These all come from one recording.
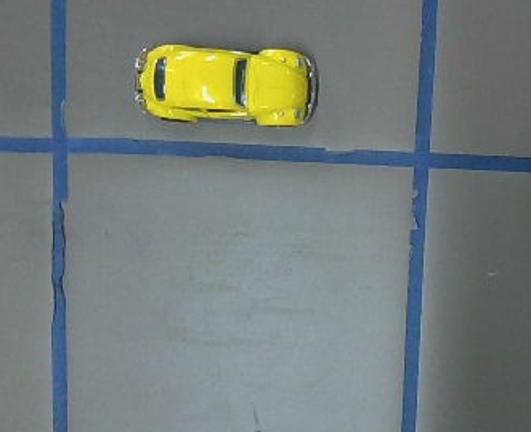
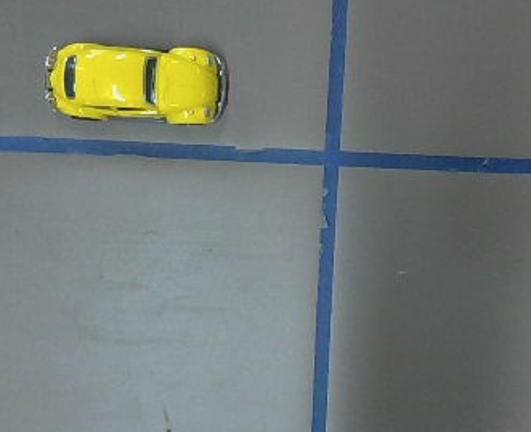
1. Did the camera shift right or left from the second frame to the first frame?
left
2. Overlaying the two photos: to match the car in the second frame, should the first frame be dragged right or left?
left
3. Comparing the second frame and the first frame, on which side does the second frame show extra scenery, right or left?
right
